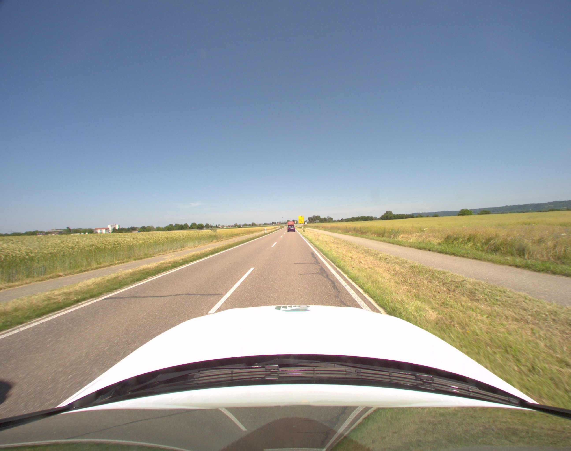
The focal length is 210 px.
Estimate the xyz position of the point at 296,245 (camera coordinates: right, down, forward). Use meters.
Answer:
(0.50, 1.54, 15.78)

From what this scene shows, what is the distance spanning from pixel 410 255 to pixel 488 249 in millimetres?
3379

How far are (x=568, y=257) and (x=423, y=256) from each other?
4221 mm

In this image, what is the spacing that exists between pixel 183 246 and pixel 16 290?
68.6 feet

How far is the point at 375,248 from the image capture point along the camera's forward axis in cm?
1367

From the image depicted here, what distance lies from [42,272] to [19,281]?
253mm

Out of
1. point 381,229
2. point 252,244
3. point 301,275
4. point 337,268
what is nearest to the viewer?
point 301,275

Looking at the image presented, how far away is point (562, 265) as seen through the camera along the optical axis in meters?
6.38

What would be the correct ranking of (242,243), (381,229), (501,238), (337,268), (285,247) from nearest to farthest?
(337,268), (501,238), (285,247), (242,243), (381,229)

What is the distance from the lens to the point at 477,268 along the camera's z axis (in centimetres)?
731

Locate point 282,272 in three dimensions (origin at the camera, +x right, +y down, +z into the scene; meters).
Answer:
(-0.24, 1.56, 7.02)

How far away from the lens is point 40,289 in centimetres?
216

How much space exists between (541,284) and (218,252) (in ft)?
44.6

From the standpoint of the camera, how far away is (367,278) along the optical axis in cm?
573

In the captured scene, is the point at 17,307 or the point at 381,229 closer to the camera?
the point at 17,307

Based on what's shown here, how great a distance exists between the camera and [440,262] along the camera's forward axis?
857cm

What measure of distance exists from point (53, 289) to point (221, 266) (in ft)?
20.2

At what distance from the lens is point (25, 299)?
204cm

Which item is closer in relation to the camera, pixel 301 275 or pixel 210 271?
pixel 301 275

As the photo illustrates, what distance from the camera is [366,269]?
22.1ft

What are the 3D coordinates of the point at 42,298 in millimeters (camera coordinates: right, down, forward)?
(-2474, 733, 2142)

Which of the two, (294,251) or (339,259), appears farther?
(294,251)

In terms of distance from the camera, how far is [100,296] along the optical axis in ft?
9.35
